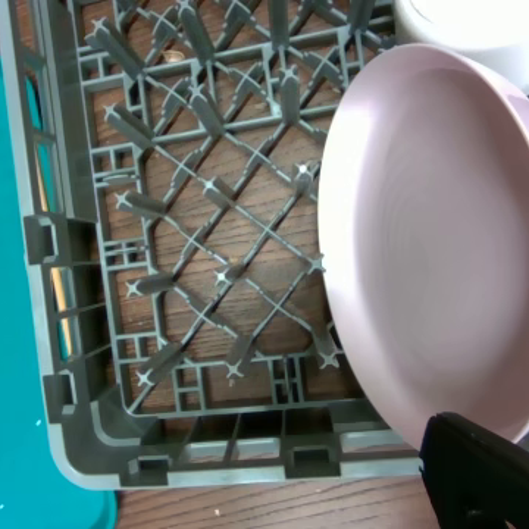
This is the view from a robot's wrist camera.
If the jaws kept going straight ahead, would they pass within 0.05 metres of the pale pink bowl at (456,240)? No.
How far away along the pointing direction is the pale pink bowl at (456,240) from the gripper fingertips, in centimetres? ~13.0 centimetres.
